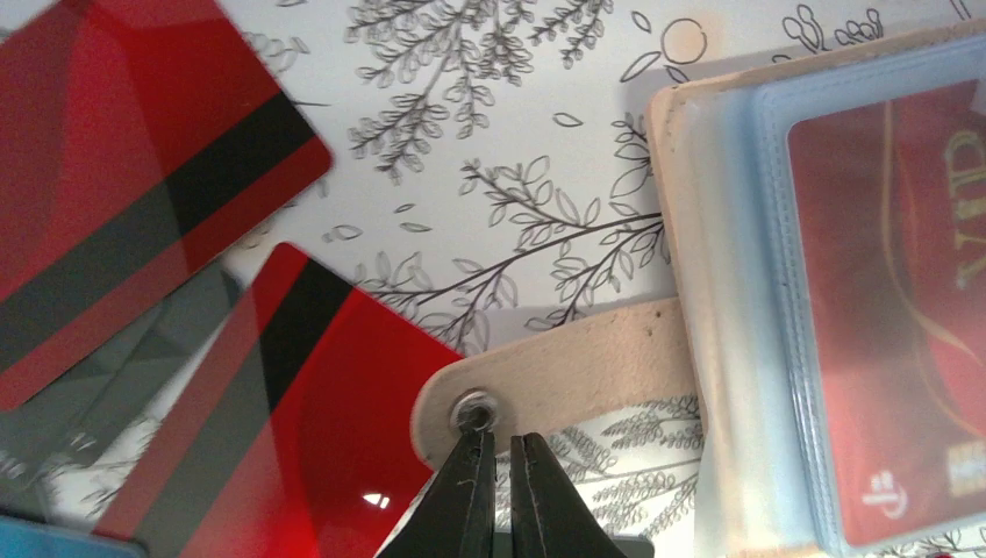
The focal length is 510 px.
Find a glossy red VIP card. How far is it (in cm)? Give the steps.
Location: (278, 473)
Opposite edges: (189, 385), (398, 517)
Apparent size = √((398 − 189)² + (517 − 385)²) = 247 px
Physical size ≈ 5.3 cm
Distance from the camera = focal length × physical size / apparent size = 510 × 5.3 / 247 = 10.9 cm
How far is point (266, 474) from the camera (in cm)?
10.8
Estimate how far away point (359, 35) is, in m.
0.097
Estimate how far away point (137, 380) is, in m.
0.104
